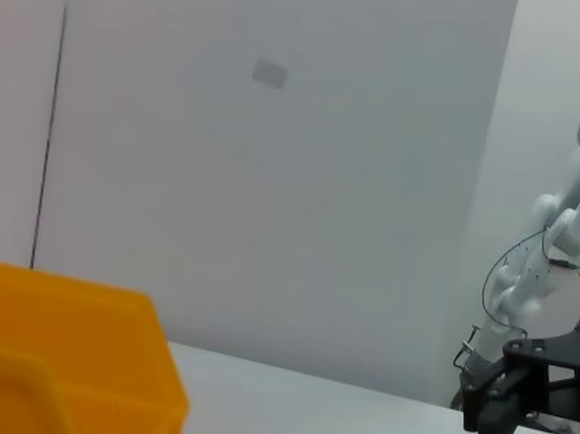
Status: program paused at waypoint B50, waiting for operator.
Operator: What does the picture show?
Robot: A bright plastic container sits at the lower left in front of a plain pale wall, with a robot arm and a black gripper part on the right.
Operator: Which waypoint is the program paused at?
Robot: B50
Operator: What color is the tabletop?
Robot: White
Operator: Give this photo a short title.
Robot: Robot Arm Beside a Plain Wall
Operator: Is the point at (x=356, y=423) in front of the bin located at (x=8, y=383), as seen from the camera? Answer yes or no.
Robot: no
Operator: I want to know how far the point at (x=400, y=182) is from the camera. I need it in mm. Roughly is fine.
Robot: 806 mm
